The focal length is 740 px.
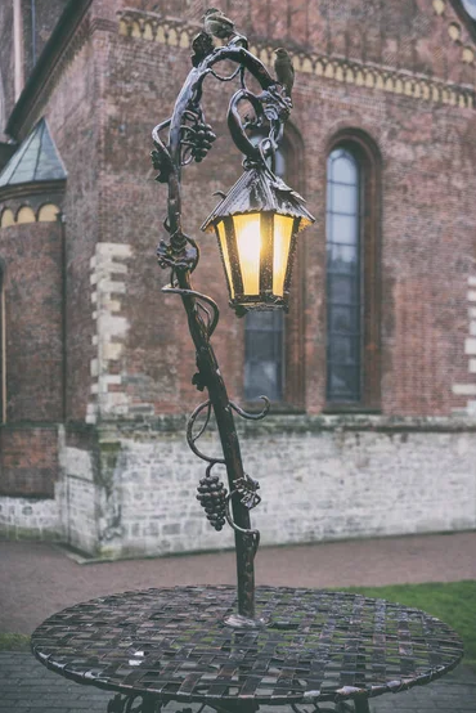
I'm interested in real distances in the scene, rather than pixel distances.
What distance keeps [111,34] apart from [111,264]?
11.0ft

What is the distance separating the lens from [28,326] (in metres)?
12.3

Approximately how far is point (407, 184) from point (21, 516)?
873cm

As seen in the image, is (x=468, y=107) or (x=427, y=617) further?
(x=468, y=107)

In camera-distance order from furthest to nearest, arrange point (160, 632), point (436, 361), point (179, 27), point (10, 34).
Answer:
point (10, 34) > point (436, 361) > point (179, 27) > point (160, 632)

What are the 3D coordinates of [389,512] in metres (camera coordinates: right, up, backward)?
(2.58, -2.67, -12.70)

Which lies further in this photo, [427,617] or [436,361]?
[436,361]

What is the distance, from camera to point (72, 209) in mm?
11913

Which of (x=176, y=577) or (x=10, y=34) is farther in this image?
(x=10, y=34)

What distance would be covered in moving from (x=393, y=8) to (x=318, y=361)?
6.40m

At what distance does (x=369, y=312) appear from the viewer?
13.1 meters

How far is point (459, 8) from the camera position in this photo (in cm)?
1364

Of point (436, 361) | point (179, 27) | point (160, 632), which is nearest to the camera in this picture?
point (160, 632)

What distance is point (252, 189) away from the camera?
11.2ft

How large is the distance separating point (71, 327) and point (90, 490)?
107 inches

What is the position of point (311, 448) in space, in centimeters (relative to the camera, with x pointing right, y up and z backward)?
(120, -149, -1205)

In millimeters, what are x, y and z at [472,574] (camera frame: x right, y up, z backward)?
(3097, -2876, -9828)

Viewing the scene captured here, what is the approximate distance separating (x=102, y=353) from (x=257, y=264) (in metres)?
7.58

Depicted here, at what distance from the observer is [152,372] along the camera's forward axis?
35.9 ft

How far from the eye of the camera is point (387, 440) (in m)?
12.8

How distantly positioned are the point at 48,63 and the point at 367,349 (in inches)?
293

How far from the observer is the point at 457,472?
1346 centimetres

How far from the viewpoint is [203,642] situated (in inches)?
124
